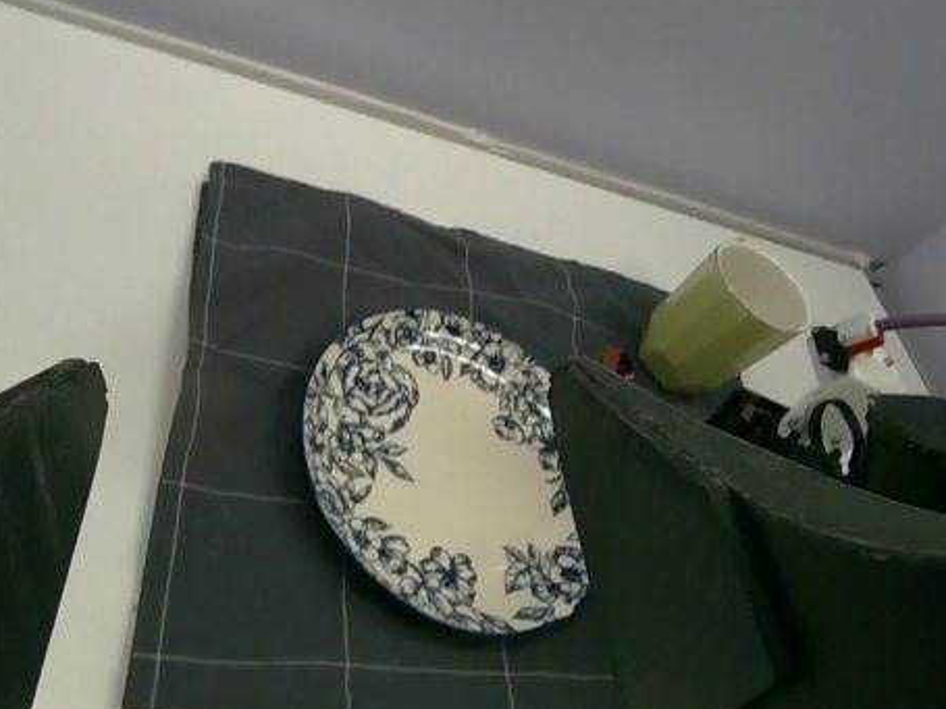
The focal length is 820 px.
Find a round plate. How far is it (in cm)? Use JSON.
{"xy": [429, 443], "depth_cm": 51.3}
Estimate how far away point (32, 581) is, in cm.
11.8
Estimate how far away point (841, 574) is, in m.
0.062
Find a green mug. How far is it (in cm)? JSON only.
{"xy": [739, 304], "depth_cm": 56.3}
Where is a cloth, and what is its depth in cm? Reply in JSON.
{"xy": [267, 635], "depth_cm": 40.5}
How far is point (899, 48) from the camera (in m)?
0.714
